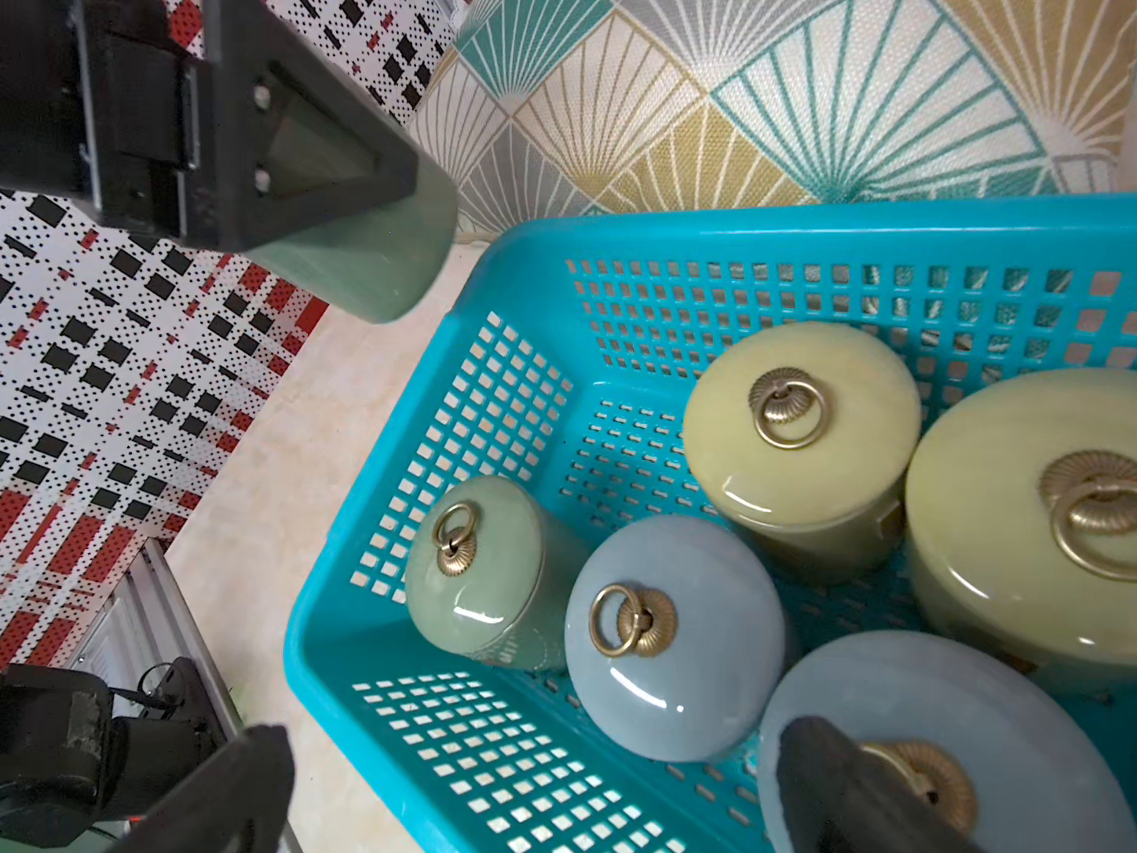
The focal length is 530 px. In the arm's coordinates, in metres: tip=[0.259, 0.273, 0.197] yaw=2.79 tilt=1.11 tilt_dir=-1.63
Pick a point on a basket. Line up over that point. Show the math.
Basket: at (831, 214)
Going straight down, the gripper lands at: (740, 806)
Error right in the image ≈ 0.091 m
Error up in the image ≈ 0.176 m
Image right, in the arm's axes = (cos(yaw), sin(yaw)) = (cos(2.79), sin(2.79)) = (-0.939, 0.344)
Image up, in the arm's axes = (-sin(yaw), cos(yaw)) = (-0.344, -0.939)
Move = error right × image right + error up × image up = 0.091 × (-0.939, 0.344) + 0.176 × (-0.344, -0.939) = (-0.146, -0.134) m
Target = tip + move = (0.259, 0.273) + (-0.146, -0.134) = (0.113, 0.139) m
Length of the move = √((-0.146)² + (-0.134)²) = 0.198 m
Already lined up (within 0.02 m)? 0.198 ≥ 0.02, so no
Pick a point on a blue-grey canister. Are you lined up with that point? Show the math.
Blue-grey canister: at (952, 782)
Going straight down, the gripper lands at: (740, 806)
Error right in the image ≈ 0.069 m
Error up in the image ≈ 0.001 m
Image right, in the arm's axes = (cos(yaw), sin(yaw)) = (cos(2.79), sin(2.79)) = (-0.939, 0.344)
Image up, in the arm's axes = (-sin(yaw), cos(yaw)) = (-0.344, -0.939)
Move = error right × image right + error up × image up = 0.069 × (-0.939, 0.344) + 0.001 × (-0.344, -0.939) = (-0.065, 0.023) m
Target = tip + move = (0.259, 0.273) + (-0.065, 0.023) = (0.194, 0.296) m
Length of the move = √((-0.065)² + 0.023²) = 0.069 m
Lined up (within 0.02 m)? 0.069 ≥ 0.02, so no
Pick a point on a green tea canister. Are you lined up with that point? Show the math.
Green tea canister: at (370, 261)
Going straight down, the gripper lands at: (740, 806)
Error right in the image ≈ -0.067 m
Error up in the image ≈ 0.163 m
Image right, in the arm's axes = (cos(yaw), sin(yaw)) = (cos(2.79), sin(2.79)) = (-0.939, 0.344)
Image up, in the arm's axes = (-sin(yaw), cos(yaw)) = (-0.344, -0.939)
Move = error right × image right + error up × image up = -0.067 × (-0.939, 0.344) + 0.163 × (-0.344, -0.939) = (0.007, -0.176) m
Target = tip + move = (0.259, 0.273) + (0.007, -0.176) = (0.266, 0.097) m
Length of the move = √(0.007² + (-0.176)²) = 0.176 m
Lined up (within 0.02 m)? 0.176 ≥ 0.02, so no
